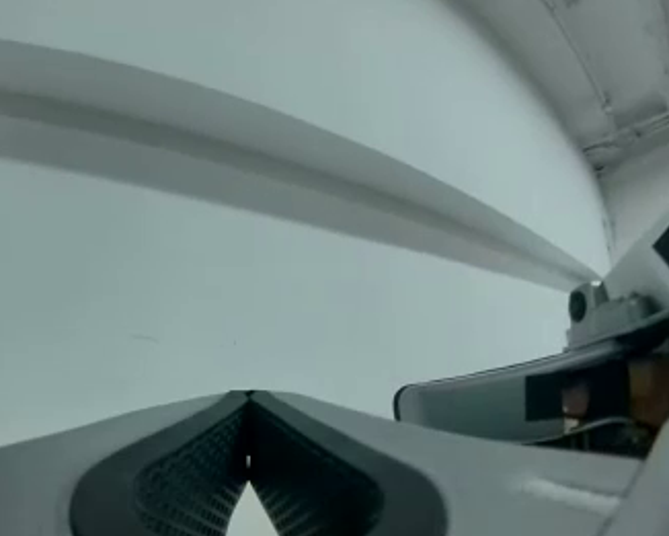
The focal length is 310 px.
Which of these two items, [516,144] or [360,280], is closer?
[360,280]

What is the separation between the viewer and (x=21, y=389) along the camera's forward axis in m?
0.333

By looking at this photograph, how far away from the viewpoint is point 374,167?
0.767 metres

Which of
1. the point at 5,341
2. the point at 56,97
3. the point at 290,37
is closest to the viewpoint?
the point at 5,341

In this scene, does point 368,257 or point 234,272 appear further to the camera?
point 368,257

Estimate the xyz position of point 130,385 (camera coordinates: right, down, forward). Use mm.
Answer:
(-349, 219, 455)

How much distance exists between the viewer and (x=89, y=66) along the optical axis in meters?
0.346

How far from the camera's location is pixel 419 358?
0.922 m

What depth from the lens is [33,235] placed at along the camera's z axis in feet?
1.227

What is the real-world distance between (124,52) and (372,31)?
0.757 m

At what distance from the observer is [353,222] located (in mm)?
838

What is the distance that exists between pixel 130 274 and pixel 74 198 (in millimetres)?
182

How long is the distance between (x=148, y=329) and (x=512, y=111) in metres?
1.893

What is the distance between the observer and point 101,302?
44.1 centimetres

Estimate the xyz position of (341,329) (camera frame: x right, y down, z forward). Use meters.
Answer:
(0.019, 0.149, 0.758)

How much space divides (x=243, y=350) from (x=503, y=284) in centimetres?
119.6

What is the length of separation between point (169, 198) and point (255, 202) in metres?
0.193

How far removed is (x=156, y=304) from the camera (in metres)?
0.504

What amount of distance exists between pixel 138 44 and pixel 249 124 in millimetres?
265

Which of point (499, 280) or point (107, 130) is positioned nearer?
point (107, 130)

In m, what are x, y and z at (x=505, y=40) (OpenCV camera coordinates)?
(1.416, -1.682, 1.985)

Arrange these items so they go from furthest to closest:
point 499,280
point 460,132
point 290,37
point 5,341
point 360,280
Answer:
point 499,280, point 460,132, point 360,280, point 290,37, point 5,341

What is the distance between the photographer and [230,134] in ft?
1.971
